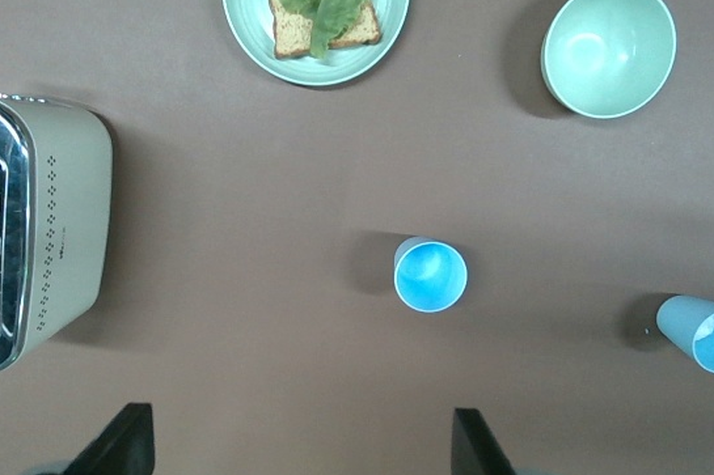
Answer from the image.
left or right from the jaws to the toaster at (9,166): left
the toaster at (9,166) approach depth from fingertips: 10.5 inches
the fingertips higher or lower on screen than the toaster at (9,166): lower
